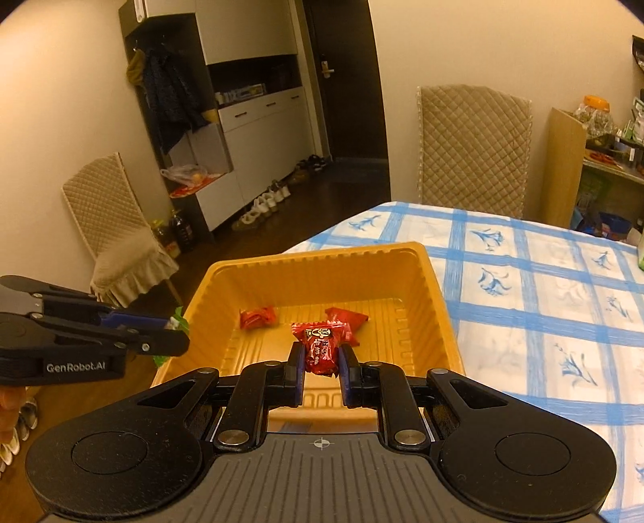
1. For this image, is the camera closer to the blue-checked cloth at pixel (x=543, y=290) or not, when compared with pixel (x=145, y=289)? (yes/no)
Yes.
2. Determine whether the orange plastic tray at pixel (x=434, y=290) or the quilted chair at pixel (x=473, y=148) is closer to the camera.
orange plastic tray
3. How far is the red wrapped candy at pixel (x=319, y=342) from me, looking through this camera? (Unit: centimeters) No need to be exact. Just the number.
14
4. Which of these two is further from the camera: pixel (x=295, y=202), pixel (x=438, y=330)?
pixel (x=295, y=202)
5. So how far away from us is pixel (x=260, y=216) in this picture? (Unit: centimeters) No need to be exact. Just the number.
222
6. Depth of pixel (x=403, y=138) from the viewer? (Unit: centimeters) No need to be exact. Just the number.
121
